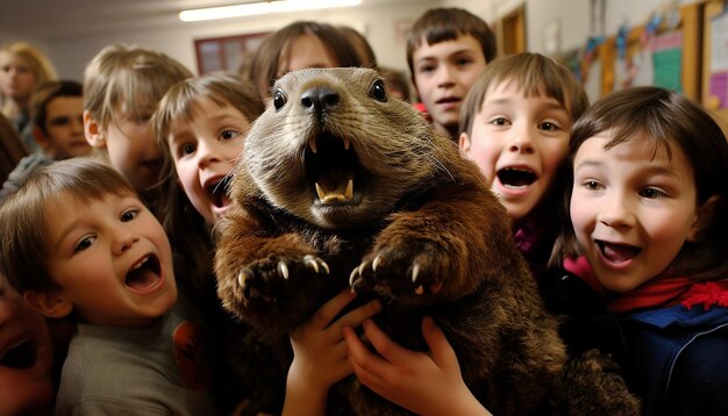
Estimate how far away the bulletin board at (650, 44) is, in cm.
102.1
